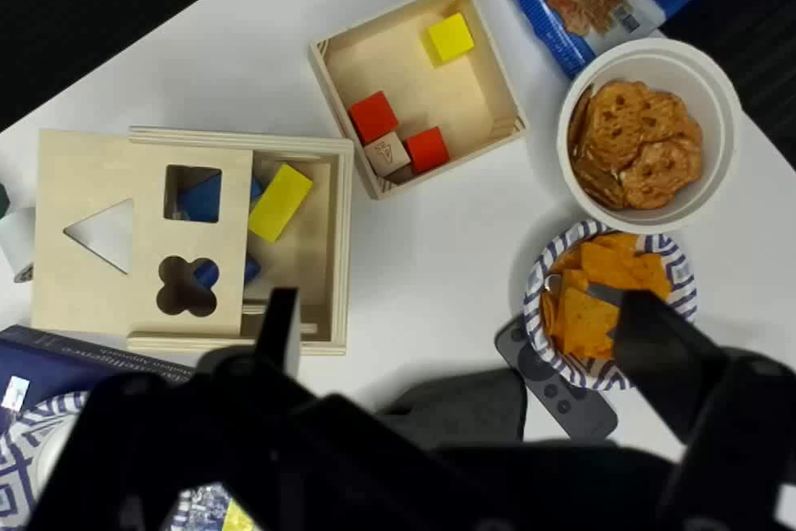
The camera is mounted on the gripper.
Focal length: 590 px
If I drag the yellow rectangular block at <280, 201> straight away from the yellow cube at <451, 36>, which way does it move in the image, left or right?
left
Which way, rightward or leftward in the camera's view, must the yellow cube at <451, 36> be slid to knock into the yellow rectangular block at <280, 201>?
leftward
